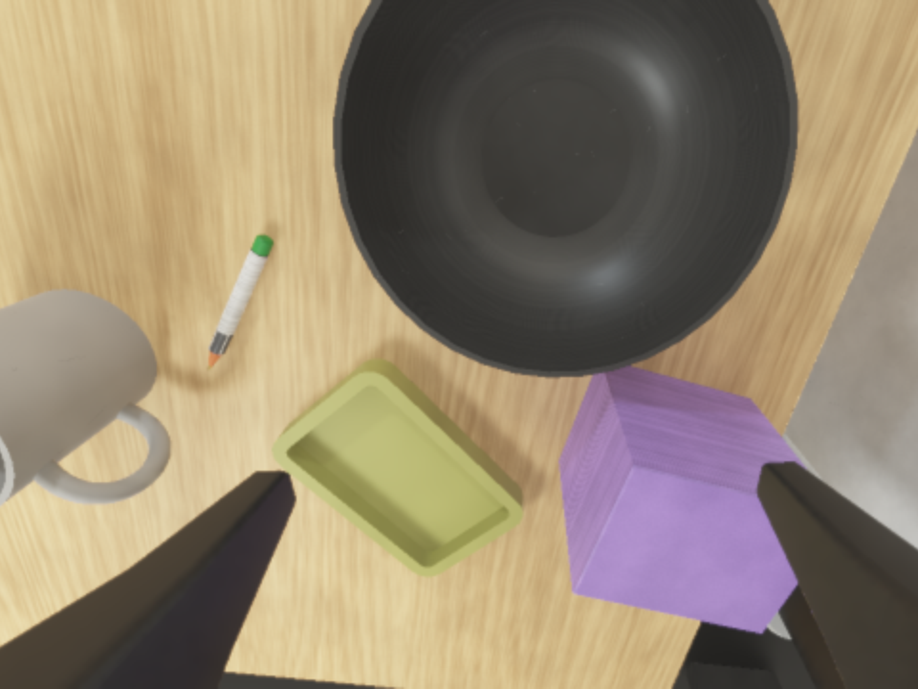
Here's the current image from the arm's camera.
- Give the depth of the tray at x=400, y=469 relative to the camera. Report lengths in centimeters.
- 30.9 centimetres
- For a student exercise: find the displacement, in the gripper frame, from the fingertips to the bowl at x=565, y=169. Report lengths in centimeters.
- 2.0 centimetres to the right / 3.5 centimetres up / 17.5 centimetres forward
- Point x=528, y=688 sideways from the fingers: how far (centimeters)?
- 0.5 centimetres to the right
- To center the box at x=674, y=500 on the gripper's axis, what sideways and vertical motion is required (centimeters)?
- 6.0 centimetres to the right / 7.9 centimetres down
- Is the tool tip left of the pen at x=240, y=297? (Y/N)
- N
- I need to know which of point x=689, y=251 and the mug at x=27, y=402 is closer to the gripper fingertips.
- point x=689, y=251
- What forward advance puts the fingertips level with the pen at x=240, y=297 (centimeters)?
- 17.0 centimetres
